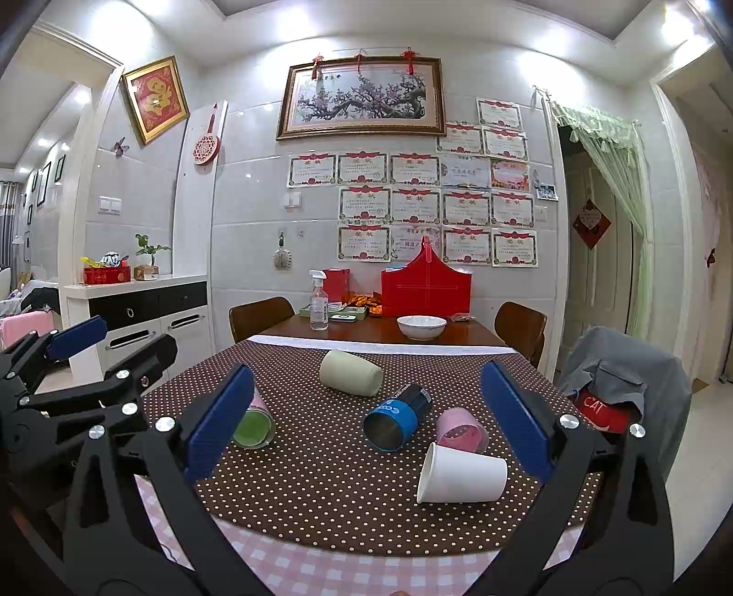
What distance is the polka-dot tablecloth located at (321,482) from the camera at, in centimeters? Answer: It's 27.8 centimeters away.
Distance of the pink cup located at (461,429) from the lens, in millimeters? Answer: Estimated at 323 millimeters.
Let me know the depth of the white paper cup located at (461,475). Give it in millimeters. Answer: The white paper cup located at (461,475) sits about 225 millimeters away.
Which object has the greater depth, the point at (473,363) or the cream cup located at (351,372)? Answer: The point at (473,363) is further.
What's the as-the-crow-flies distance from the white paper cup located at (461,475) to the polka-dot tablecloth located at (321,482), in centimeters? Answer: approx 16.6 centimeters
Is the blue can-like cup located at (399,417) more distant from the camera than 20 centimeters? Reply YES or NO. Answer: YES.
